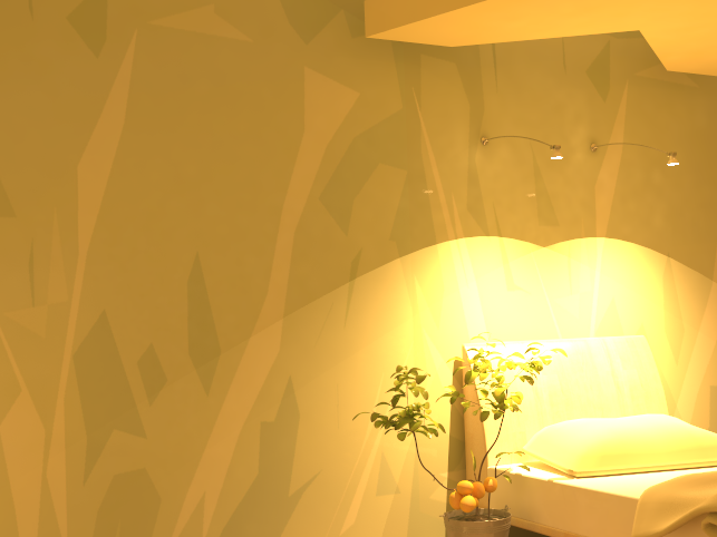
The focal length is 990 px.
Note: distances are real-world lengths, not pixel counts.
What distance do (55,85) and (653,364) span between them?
115 inches

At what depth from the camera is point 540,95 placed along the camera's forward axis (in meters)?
4.59

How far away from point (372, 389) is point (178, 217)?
1071 mm

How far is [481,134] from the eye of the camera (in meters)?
4.43

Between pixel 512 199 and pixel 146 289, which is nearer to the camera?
pixel 146 289

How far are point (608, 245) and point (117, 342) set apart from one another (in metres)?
2.37

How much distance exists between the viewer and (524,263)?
14.7ft

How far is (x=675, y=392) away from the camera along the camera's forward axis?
4.85 metres

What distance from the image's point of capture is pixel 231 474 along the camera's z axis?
12.5 feet

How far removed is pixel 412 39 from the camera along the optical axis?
13.4 ft

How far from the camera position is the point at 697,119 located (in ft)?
16.5

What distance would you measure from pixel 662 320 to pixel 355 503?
6.06 feet

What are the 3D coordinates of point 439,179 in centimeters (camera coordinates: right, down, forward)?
(35, -39, 432)

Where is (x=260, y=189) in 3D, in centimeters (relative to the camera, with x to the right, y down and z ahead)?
(-39, -31, 394)

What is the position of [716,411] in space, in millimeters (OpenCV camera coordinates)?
(1799, 721, 4959)

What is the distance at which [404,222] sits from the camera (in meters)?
4.22

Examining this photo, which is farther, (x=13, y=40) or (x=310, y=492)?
(x=310, y=492)

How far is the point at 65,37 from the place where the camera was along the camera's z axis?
143 inches

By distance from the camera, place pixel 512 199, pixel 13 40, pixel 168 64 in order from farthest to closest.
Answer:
pixel 512 199 → pixel 168 64 → pixel 13 40

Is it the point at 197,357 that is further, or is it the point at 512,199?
the point at 512,199

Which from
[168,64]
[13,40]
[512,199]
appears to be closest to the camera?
[13,40]

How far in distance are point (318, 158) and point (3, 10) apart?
1.30 m

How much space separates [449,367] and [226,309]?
1043 millimetres
